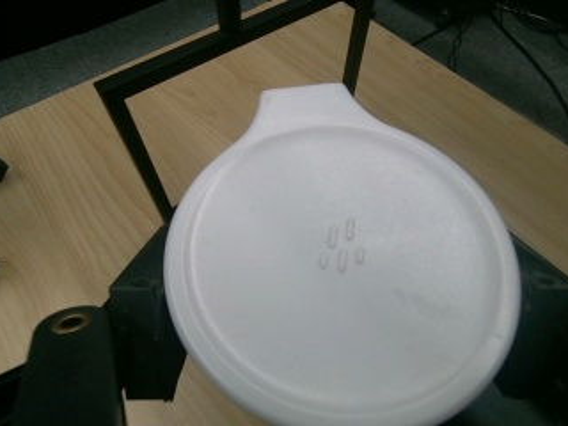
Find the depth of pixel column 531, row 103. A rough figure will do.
About 132 centimetres.
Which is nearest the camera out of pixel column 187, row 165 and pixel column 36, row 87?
Pixel column 187, row 165.
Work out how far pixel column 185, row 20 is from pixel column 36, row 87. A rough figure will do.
About 58 centimetres.
